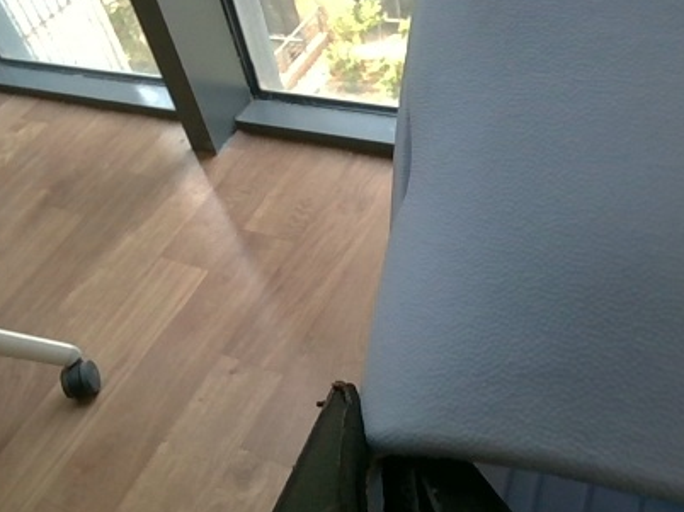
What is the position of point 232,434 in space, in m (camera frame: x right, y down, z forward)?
(-0.146, 0.237, 0.890)

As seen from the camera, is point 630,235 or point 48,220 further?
point 48,220

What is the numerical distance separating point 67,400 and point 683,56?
103.4cm

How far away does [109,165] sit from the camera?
1.409 meters

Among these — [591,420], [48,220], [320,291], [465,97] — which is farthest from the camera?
[48,220]

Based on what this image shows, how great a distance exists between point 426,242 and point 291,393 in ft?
2.818

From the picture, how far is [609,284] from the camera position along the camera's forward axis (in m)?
0.075

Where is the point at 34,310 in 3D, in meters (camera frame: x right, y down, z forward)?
(-0.530, 0.094, 1.139)

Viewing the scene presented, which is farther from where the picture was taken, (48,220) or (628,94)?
(48,220)

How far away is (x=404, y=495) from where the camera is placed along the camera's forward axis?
7.2 cm

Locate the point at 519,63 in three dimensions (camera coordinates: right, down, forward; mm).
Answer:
(24, -26, 92)

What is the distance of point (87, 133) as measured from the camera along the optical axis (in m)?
1.518

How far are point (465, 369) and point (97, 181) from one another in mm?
1412

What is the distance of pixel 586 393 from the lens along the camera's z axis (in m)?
0.071

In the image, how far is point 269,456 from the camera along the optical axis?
2.802ft

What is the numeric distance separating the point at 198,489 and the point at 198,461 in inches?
1.52

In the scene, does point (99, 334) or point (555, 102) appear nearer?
point (555, 102)

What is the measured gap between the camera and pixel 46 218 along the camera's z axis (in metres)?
1.318

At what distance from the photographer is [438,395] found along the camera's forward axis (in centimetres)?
7.3

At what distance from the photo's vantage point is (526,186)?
0.270ft

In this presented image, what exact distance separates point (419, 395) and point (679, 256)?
3.3cm

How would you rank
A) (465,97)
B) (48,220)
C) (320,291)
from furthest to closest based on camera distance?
(48,220) > (320,291) > (465,97)
